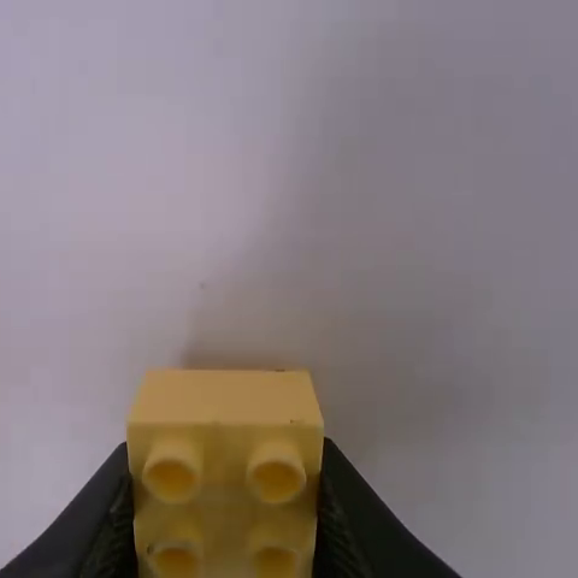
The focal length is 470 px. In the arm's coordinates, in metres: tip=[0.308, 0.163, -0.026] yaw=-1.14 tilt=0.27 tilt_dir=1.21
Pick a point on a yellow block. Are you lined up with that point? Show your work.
Yellow block: at (226, 403)
Going straight down, the gripper lands at: (227, 467)
Gap right in the picture ≈ 0.002 m
Gap up in the picture ≈ 0.019 m
Picture right, in the arm's axes = (cos(yaw), sin(yaw)) = (cos(-1.14), sin(-1.14)) = (0.418, -0.909)
Picture up, in the arm's axes = (-sin(yaw), cos(yaw)) = (0.909, 0.418)
Move = gap right · picture right + gap up · picture up = 0.002 · (0.418, -0.909) + 0.019 · (0.909, 0.418) = (0.018, 0.006) m
New position = tip + move = (0.308, 0.163) + (0.018, 0.006) = (0.326, 0.169) m
Length of the move = √(0.018² + 0.006²) = 0.019 m
Lined up (within 0.02 m)? 0.019 < 0.02, so yes
